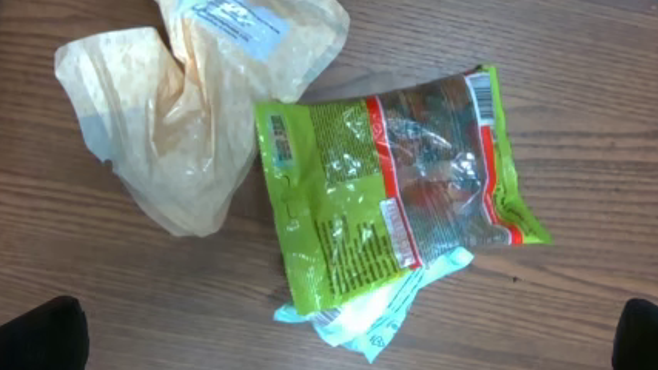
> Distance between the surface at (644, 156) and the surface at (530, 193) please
3.8 in.
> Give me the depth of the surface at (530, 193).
15.0 in.
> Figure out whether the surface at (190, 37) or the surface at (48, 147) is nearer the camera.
The surface at (190, 37).
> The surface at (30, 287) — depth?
15.0 in.
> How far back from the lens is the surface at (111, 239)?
14.8 in.
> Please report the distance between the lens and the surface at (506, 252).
15.2 in.
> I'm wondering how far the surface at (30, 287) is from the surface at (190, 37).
9.0 in.
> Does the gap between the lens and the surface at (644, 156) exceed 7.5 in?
Yep.
